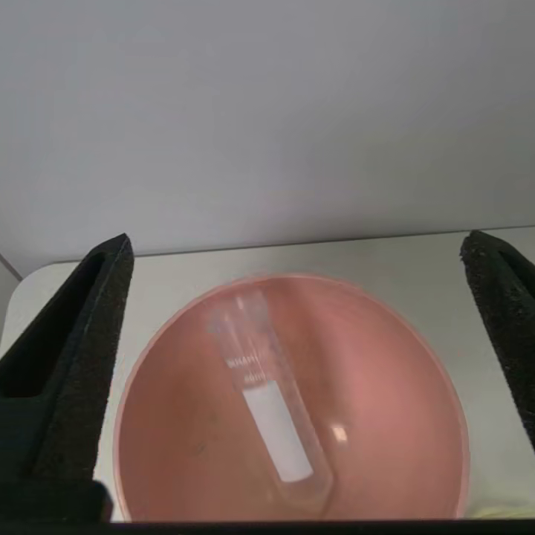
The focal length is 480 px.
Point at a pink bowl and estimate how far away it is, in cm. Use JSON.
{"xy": [387, 386], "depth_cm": 24.1}
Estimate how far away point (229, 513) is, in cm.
24.5
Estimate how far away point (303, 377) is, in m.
0.274
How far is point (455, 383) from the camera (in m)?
0.289
